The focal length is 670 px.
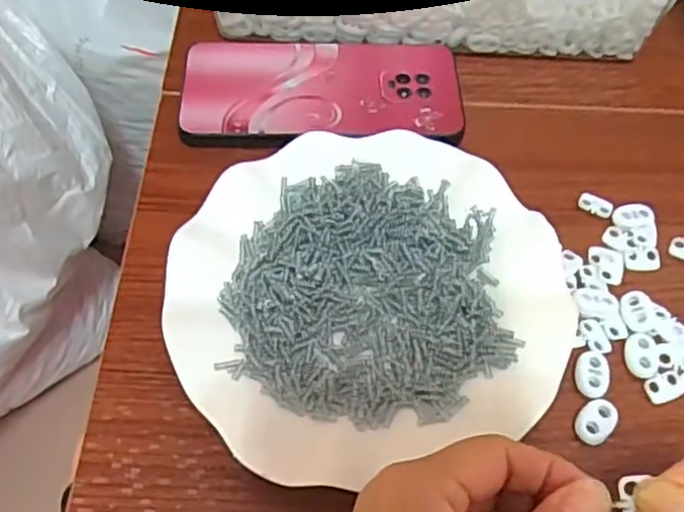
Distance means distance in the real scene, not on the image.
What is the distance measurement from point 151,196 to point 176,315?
0.09m

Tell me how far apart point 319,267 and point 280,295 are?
25mm

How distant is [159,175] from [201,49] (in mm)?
94

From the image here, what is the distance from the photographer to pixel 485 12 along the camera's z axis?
40.7 cm

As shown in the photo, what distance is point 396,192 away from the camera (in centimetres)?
34.9

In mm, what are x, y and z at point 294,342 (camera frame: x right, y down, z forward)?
(-22, 40, 310)

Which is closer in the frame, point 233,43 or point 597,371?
point 597,371

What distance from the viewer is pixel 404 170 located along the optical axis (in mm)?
359

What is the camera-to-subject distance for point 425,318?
31.7cm

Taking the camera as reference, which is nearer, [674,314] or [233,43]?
[674,314]

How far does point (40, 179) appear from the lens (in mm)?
599

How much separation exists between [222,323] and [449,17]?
0.24 meters

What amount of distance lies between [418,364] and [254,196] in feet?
0.40

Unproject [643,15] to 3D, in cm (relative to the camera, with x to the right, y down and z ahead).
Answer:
(18.1, -14.4, 40.0)

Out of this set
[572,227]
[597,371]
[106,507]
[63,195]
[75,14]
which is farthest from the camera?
[75,14]

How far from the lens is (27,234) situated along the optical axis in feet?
2.03

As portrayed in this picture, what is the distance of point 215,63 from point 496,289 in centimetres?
21.9

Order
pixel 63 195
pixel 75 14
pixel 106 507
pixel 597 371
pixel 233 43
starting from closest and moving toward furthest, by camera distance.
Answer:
pixel 106 507
pixel 597 371
pixel 233 43
pixel 63 195
pixel 75 14

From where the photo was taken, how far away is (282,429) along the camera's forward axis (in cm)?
28.2

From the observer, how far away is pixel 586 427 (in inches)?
11.70

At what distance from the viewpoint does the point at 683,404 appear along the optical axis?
30.9cm

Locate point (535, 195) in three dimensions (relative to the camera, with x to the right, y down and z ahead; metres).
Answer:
(0.109, -0.034, 0.374)

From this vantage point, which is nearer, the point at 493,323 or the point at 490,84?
the point at 493,323
